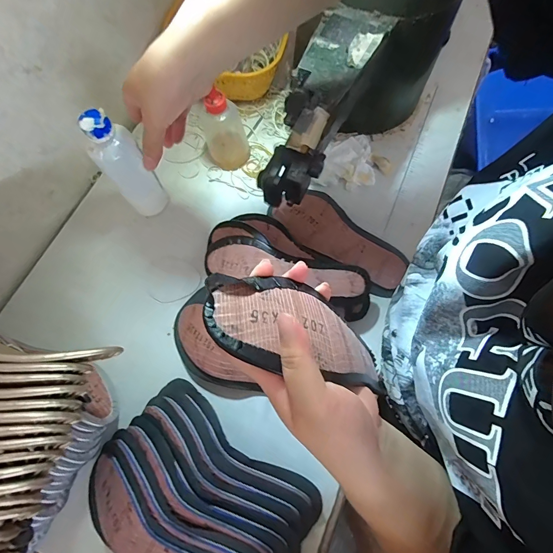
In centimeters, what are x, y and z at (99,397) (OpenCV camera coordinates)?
(-21.5, 14.7, 40.3)

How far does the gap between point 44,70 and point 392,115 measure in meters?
0.520

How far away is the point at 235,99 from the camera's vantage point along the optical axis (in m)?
0.581

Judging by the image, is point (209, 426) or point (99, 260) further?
point (99, 260)

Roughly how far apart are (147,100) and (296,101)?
0.147 meters

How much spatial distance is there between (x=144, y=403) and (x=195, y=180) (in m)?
0.342

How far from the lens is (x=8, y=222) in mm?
439

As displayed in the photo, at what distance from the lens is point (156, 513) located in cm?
34.6

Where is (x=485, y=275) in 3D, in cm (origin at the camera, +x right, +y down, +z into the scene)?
(13.6, 0.0, 21.4)

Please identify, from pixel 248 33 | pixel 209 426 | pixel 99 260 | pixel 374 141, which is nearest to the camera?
pixel 248 33

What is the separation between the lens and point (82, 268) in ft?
1.631

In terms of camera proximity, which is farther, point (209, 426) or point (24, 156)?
point (24, 156)

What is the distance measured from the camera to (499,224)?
215 millimetres

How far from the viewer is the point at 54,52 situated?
415mm

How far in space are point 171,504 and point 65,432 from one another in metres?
0.148

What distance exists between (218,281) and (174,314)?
0.273 meters

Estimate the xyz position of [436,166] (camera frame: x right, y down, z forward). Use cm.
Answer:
(26.3, -18.1, 54.4)

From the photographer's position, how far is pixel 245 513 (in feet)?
1.183

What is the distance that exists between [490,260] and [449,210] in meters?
0.146

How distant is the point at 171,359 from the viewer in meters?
0.442

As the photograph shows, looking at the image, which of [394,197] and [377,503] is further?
[394,197]

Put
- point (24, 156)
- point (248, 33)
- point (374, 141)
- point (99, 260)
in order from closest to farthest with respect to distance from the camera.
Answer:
1. point (248, 33)
2. point (24, 156)
3. point (99, 260)
4. point (374, 141)

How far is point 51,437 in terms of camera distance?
0.265 metres
